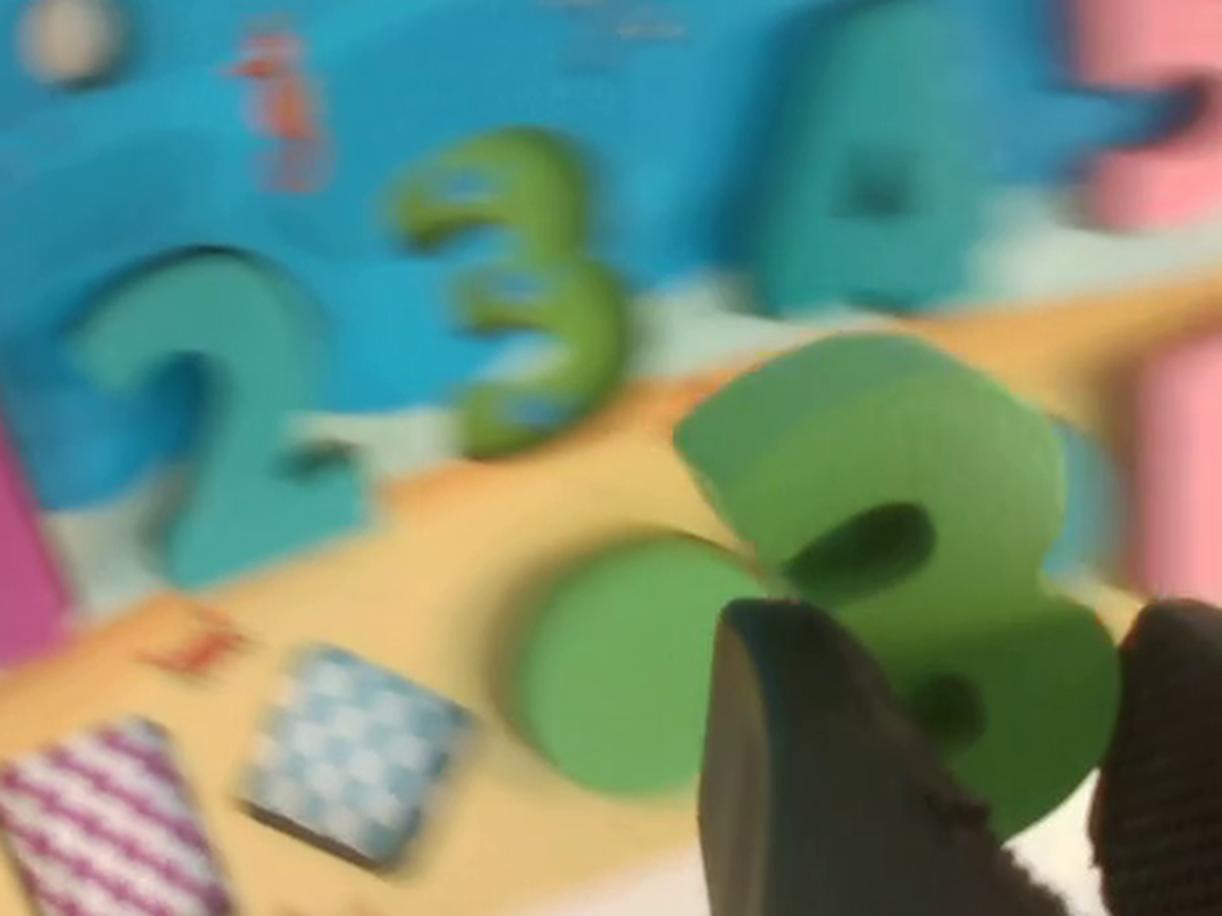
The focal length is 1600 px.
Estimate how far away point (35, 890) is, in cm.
22.2
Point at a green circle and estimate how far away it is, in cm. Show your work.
Location: (603, 666)
Edges: (576, 780), (667, 538)
Size in pixels = sqrt((667 - 576)^2 + (780 - 538)^2) = 259 px
Actual size: about 3.5 cm
Distance = focal length * actual size / size in pixels = 1600 * 3.5 / 259 = 21.6 cm
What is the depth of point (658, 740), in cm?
21.7
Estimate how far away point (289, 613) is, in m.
0.215
